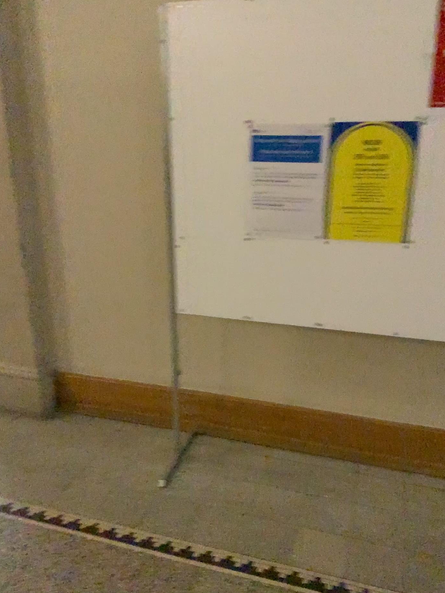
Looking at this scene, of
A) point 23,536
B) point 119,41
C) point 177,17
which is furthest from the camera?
point 119,41

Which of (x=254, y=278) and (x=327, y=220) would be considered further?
(x=254, y=278)

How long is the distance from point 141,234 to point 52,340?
0.85m

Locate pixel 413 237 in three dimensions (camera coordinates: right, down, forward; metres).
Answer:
(0.69, -0.21, 1.82)

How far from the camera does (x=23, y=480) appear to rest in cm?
229

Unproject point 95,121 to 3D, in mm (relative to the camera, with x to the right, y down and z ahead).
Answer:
(-592, -817, 2362)

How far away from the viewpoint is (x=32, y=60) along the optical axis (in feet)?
7.73

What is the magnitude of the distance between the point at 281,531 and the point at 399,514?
50 centimetres

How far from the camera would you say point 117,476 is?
7.60 feet

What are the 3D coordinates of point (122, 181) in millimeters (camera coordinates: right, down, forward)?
(-477, -545, 2411)

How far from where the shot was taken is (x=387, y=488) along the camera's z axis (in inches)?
88.2

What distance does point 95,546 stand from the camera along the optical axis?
1926mm

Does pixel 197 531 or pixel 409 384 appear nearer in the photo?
pixel 197 531

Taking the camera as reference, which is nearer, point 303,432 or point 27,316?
point 303,432

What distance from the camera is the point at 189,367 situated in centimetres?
260

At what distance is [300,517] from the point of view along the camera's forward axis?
6.77 feet

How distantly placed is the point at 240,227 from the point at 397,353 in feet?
2.98

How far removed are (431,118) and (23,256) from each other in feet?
6.45

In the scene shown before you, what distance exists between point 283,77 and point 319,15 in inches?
8.9

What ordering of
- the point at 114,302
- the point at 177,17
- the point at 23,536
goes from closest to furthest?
the point at 177,17 → the point at 23,536 → the point at 114,302

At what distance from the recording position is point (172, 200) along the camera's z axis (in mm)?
2064

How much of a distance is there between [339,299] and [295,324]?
0.68 feet

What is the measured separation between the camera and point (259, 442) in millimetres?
2532
